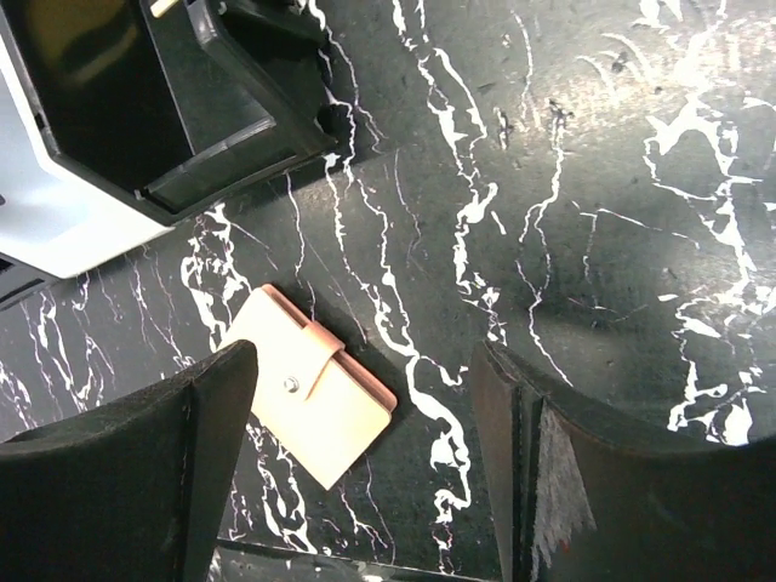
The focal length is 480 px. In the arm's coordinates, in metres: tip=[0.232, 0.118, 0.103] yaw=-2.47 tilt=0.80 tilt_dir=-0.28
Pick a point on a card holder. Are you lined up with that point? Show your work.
Card holder: pixel (319, 400)
Where the gripper would land if it went straight down: (464, 289)
Error right in the image ≈ -0.071 m
Error up in the image ≈ -0.067 m
Image right, in the arm's axes = (cos(yaw), sin(yaw)) = (cos(-2.47), sin(-2.47)) = (-0.783, -0.622)
Image up, in the arm's axes = (-sin(yaw), cos(yaw)) = (0.622, -0.783)
Move = error right × image right + error up × image up = -0.071 × (-0.783, -0.622) + (-0.067) × (0.622, -0.783) = (0.014, 0.097) m
New position = tip + move = (0.232, 0.118) + (0.014, 0.097) = (0.246, 0.215) m
Distance to move = √(0.014² + 0.097²) = 0.098 m
Lined up (within 0.02 m)? 0.098 ≥ 0.02, so no
